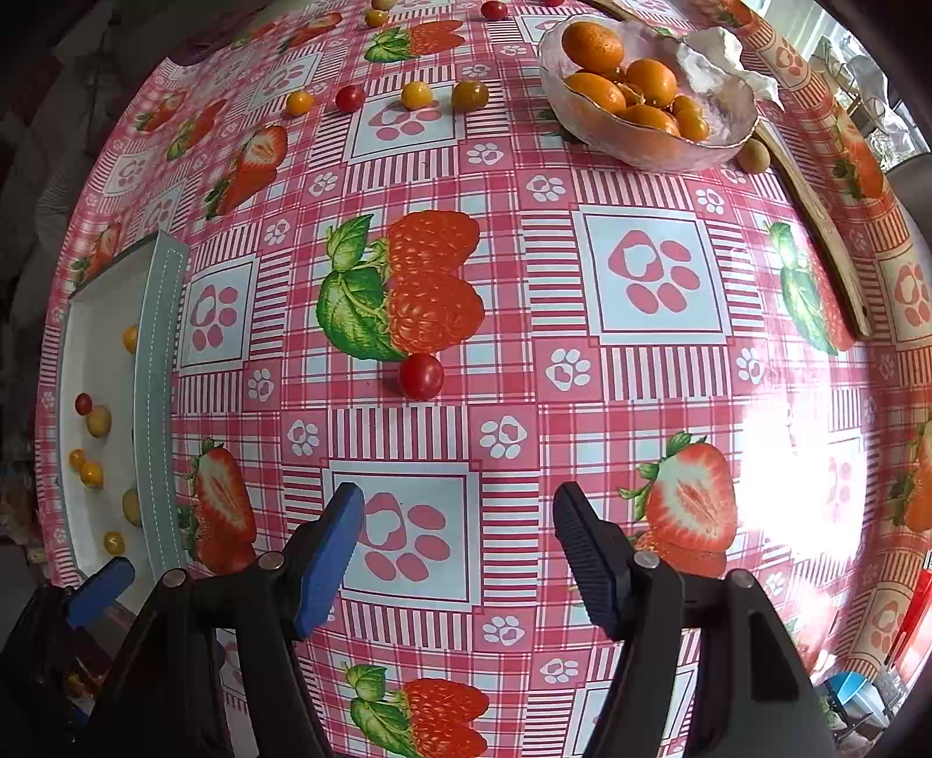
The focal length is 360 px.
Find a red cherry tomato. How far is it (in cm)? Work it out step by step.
Location: (422, 372)
Edges: (421, 353), (421, 400)
Apparent size = 400 − 353 = 47 px
Real size ≈ 1.9 cm
Depth = focal length × real size ÷ apparent size = 360 × 1.9 ÷ 47 = 14.6 cm
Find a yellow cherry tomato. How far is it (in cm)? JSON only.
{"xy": [470, 95], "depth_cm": 15.4}
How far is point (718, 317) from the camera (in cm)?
13.8
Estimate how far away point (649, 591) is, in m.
0.060
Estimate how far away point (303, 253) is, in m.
0.177
